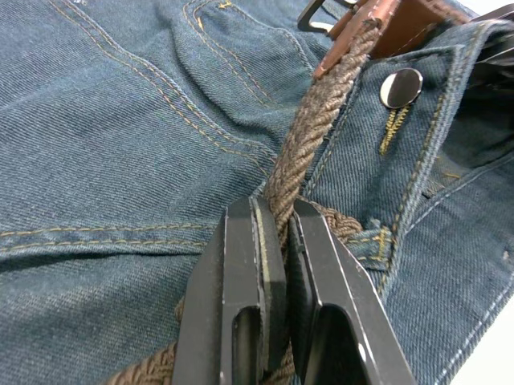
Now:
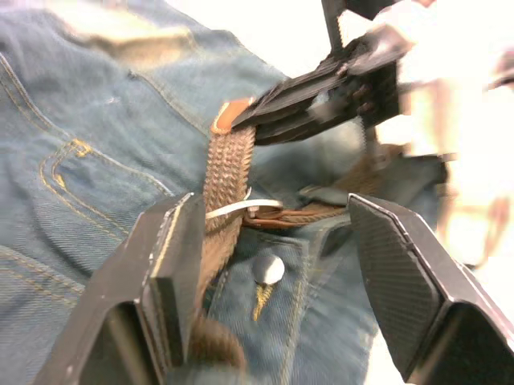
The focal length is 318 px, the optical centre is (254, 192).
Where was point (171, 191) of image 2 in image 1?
[304, 57]
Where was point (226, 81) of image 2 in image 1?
out of view
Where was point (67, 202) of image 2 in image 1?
[203, 39]
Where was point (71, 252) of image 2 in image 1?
[200, 79]
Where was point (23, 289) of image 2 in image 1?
[154, 96]
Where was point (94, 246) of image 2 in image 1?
[222, 80]
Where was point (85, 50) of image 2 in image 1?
out of view
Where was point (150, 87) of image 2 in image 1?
out of view
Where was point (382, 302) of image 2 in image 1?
on the gripper
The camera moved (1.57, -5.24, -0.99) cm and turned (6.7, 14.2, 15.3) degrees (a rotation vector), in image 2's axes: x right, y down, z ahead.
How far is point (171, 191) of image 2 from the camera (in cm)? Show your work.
In image 1: (304, 57)
Lens distortion: small
With the camera's turn undone = (304, 57) rotated by (-6.7, -14.2, -15.3) degrees = (194, 101)
Parallax in y = 101 - 191 = -90 px
Pixels from centre = 101 - 192 = -91 px
Depth = (focal length * move down - pixels from centre * move ahead) / parallax = (318 * (-5.24) - (-91) * (-0.99)) / (-90) = (-1666.32 - 90.09) / (-90) = -1756.41 / (-90) = 19.5 cm
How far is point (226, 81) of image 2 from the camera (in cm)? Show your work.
In image 1: out of view, so can't triangulate
Depth ≈ 31.1 cm
